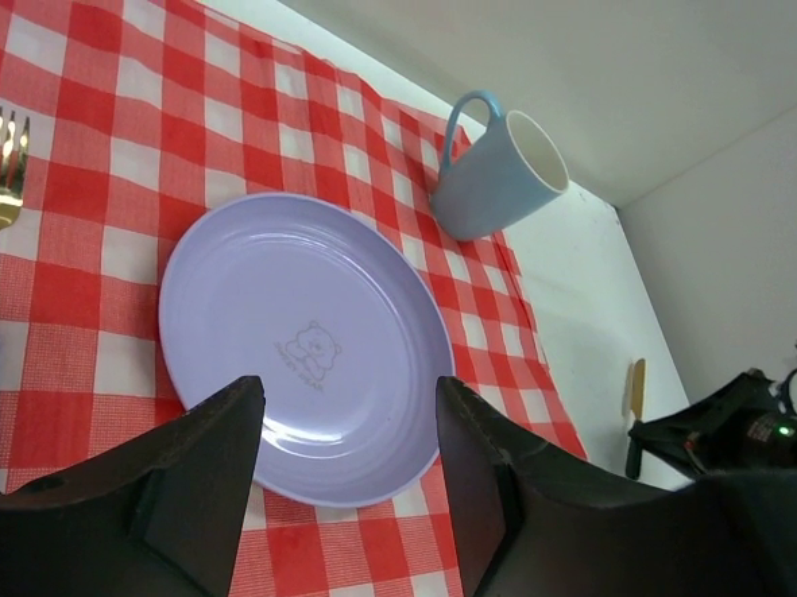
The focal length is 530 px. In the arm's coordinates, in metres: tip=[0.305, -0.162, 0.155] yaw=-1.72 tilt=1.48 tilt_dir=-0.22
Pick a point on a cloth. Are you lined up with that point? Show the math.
Cloth: at (167, 111)
Going straight down, the gripper lands at: (184, 497)
Error right in the image ~ -0.058 m
Error up in the image ~ 0.237 m
Image right, in the arm's axes = (cos(yaw), sin(yaw)) = (cos(-1.72), sin(-1.72)) = (-0.149, -0.989)
Image up, in the arm's axes = (-sin(yaw), cos(yaw)) = (0.989, -0.149)
Move = error right * image right + error up * image up = -0.058 * (-0.149, -0.989) + 0.237 * (0.989, -0.149) = (0.243, 0.022) m
Target = tip + move = (0.305, -0.162) + (0.243, 0.022) = (0.548, -0.140) m
Distance to move = sqrt(0.243**2 + 0.022**2) = 0.244 m
Lined up (within 0.02 m)? 0.244 >= 0.02, so no
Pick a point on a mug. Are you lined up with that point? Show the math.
Mug: at (510, 174)
Going straight down, the gripper lands at: (184, 497)
Error right in the image ~ 0.185 m
Error up in the image ~ 0.267 m
Image right, in the arm's axes = (cos(yaw), sin(yaw)) = (cos(-1.72), sin(-1.72)) = (-0.149, -0.989)
Image up, in the arm's axes = (-sin(yaw), cos(yaw)) = (0.989, -0.149)
Move = error right * image right + error up * image up = 0.185 * (-0.149, -0.989) + 0.267 * (0.989, -0.149) = (0.236, -0.223) m
Target = tip + move = (0.305, -0.162) + (0.236, -0.223) = (0.541, -0.385) m
Distance to move = sqrt(0.236**2 + (-0.223)**2) = 0.325 m
Lined up (within 0.02 m)? 0.325 >= 0.02, so no
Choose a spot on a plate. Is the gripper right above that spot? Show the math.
Plate: at (285, 290)
Going straight down, the gripper lands at: (184, 497)
Error right in the image ~ 0.037 m
Error up in the image ~ 0.135 m
Image right, in the arm's axes = (cos(yaw), sin(yaw)) = (cos(-1.72), sin(-1.72)) = (-0.149, -0.989)
Image up, in the arm's axes = (-sin(yaw), cos(yaw)) = (0.989, -0.149)
Move = error right * image right + error up * image up = 0.037 * (-0.149, -0.989) + 0.135 * (0.989, -0.149) = (0.128, -0.057) m
Target = tip + move = (0.305, -0.162) + (0.128, -0.057) = (0.433, -0.219) m
Distance to move = sqrt(0.128**2 + (-0.057)**2) = 0.140 m
Lined up (within 0.02 m)? 0.140 >= 0.02, so no
